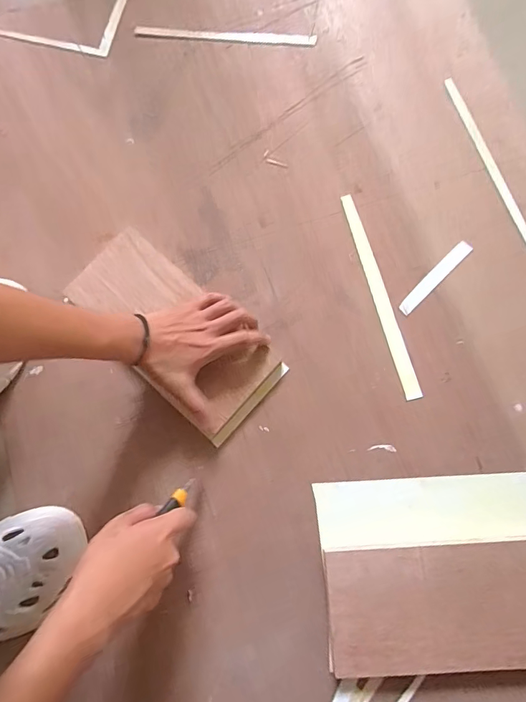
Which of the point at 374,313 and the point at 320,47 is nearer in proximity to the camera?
the point at 374,313

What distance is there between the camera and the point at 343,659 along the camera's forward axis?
42.4 centimetres

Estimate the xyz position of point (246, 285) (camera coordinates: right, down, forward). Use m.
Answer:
(-0.021, -0.083, 0.525)

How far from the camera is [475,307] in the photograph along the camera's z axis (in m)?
0.509

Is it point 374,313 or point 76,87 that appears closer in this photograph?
point 374,313

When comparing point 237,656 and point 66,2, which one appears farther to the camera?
point 66,2

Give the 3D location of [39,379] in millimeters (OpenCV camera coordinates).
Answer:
(-276, 36, 509)

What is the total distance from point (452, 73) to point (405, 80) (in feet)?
0.230

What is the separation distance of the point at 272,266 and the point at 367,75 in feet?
1.010

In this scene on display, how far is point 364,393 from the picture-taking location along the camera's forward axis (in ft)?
1.628

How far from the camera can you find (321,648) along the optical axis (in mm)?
432

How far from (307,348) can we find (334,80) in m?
0.381

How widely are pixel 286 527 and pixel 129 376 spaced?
10.17 inches

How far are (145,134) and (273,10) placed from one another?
0.265m

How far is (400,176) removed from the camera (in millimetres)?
547

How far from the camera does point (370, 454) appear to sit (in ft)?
1.577

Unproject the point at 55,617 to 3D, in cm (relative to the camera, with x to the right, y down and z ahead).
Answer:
(-15.3, 19.6, 30.2)

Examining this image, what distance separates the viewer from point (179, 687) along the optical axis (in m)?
0.440

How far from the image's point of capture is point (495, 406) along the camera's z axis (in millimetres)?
484

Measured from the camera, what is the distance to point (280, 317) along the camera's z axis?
1.699ft

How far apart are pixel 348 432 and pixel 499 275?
273mm
